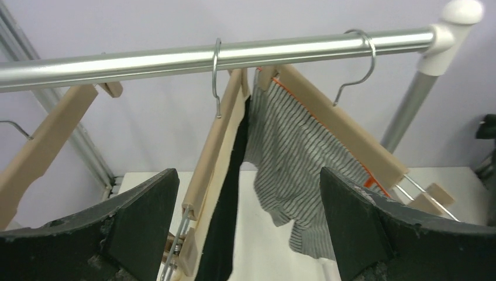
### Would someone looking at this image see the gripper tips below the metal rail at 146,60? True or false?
true

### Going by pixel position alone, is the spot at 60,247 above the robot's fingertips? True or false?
false

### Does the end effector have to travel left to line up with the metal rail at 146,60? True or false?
true

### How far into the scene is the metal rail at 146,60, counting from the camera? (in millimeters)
179 mm

